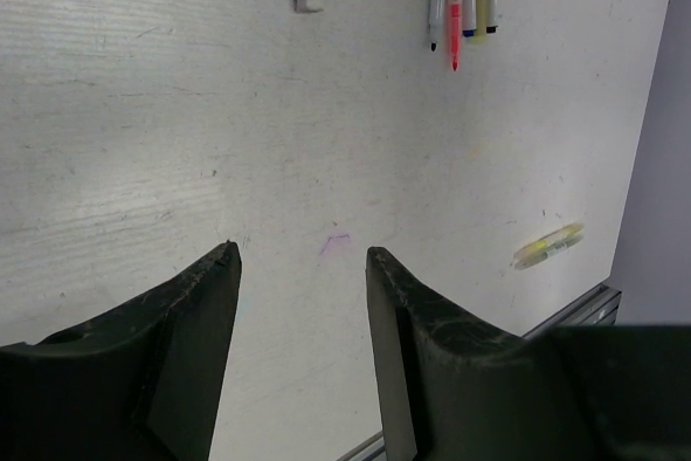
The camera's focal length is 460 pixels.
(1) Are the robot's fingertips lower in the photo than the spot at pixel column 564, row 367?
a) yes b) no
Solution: b) no
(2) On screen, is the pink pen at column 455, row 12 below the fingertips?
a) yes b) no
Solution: b) no
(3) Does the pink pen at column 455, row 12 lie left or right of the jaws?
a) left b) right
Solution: b) right
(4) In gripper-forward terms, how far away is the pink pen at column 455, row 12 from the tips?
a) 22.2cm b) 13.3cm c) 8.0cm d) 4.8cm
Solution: a) 22.2cm
